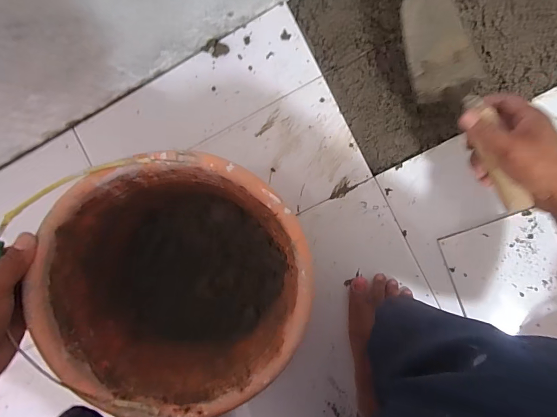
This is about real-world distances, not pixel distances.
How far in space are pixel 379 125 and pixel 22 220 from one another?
45.9 centimetres

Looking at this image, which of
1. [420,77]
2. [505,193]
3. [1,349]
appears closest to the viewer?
[1,349]

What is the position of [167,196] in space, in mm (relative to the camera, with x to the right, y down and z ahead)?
(-154, -18, 515)

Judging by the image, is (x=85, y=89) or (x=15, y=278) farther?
(x=85, y=89)

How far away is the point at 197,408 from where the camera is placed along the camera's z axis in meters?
0.38

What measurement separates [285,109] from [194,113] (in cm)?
14.6

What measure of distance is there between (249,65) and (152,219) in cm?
27.5

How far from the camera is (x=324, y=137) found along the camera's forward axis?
545 mm

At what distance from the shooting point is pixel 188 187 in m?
0.51

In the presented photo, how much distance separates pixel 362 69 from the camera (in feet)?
1.73

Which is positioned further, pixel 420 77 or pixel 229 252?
pixel 229 252

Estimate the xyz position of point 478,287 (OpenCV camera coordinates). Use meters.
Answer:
(0.298, 0.117, 0.518)

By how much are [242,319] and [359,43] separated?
0.44m

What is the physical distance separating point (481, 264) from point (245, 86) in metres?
0.45

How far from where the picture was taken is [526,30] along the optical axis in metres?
0.48

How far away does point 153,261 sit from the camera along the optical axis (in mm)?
528

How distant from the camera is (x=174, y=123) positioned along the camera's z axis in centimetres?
58.3

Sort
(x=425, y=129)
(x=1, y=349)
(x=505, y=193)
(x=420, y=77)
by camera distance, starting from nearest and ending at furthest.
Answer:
1. (x=1, y=349)
2. (x=505, y=193)
3. (x=420, y=77)
4. (x=425, y=129)

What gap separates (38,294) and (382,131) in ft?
1.55

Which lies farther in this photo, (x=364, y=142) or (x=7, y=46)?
(x=364, y=142)

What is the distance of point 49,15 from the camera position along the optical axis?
37.1 cm

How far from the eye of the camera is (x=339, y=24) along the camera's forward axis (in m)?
0.53

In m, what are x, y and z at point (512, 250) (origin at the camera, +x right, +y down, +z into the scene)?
(0.340, 0.061, 0.502)
